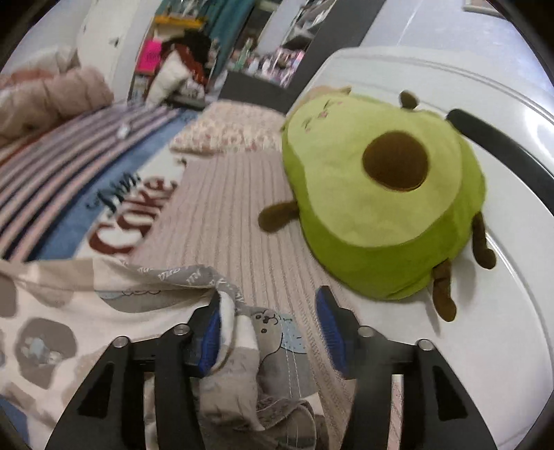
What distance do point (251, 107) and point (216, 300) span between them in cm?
103.9

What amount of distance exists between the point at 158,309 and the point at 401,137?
31.7cm

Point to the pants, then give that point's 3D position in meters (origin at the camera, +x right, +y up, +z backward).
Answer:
(104, 312), at (-0.151, -0.069, -0.140)

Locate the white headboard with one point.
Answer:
[449,87]

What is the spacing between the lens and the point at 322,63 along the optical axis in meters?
0.845

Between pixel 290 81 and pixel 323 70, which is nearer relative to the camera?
pixel 323 70

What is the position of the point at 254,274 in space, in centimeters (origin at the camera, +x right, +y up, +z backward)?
(-1.8, -4.0, -21.8)

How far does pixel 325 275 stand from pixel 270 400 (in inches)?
7.03

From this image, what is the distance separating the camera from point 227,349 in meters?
0.089

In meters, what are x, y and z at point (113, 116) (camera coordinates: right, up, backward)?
(-0.628, 0.476, -0.573)

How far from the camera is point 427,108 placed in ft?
1.010

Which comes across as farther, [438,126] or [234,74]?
[234,74]

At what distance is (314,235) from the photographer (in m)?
0.262

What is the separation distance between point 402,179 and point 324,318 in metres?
0.193

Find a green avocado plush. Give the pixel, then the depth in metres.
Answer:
[381, 207], 0.211 metres

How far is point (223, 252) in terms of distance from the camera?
0.227 m

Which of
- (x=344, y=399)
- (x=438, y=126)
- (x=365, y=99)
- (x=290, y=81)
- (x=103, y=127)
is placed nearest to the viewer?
(x=344, y=399)

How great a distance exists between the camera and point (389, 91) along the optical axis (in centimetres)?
41.7

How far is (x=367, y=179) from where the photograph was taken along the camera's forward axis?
0.729 feet

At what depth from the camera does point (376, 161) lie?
0.723 ft
